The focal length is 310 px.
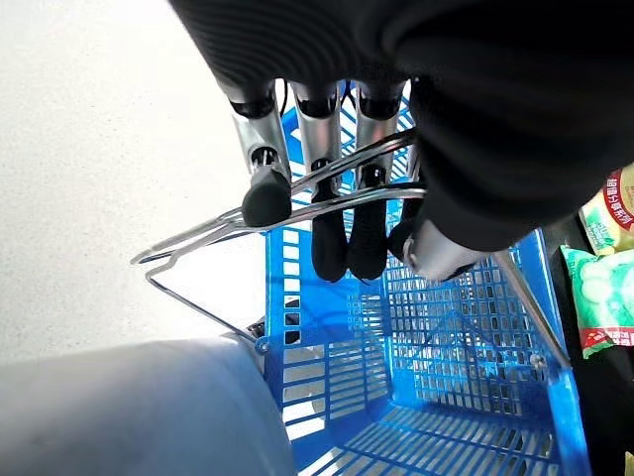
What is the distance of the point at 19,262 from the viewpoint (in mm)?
506

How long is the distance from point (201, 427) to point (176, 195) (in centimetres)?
52.7

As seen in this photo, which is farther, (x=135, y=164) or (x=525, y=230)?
(x=135, y=164)

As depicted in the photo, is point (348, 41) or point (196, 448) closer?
point (348, 41)

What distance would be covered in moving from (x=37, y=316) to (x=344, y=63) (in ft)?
2.109

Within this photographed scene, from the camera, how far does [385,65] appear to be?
66 millimetres

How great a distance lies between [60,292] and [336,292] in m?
0.457

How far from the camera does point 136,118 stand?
2.010ft

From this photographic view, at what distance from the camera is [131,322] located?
52.2 centimetres

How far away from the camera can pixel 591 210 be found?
1.605 feet

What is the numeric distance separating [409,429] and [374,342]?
0.122 meters

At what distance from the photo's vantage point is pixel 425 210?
0.085m

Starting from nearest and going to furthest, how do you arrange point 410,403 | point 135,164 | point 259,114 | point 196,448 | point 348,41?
point 348,41, point 259,114, point 196,448, point 410,403, point 135,164

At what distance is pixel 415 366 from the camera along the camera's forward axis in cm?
45.8

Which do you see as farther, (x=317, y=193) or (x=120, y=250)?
(x=120, y=250)

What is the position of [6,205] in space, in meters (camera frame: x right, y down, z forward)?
(-0.537, -0.084, 0.521)

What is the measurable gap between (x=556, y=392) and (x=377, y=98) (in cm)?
26.4

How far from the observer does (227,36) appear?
6.6cm

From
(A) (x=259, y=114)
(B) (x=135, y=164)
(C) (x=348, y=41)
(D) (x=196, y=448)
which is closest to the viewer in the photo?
(C) (x=348, y=41)

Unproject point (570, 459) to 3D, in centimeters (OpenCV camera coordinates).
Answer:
(18.2, 15.1, 22.8)

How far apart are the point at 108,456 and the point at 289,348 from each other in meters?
0.219

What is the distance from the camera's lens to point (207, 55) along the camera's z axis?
75mm

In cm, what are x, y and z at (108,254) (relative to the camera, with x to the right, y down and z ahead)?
(-37.3, -0.2, 53.9)
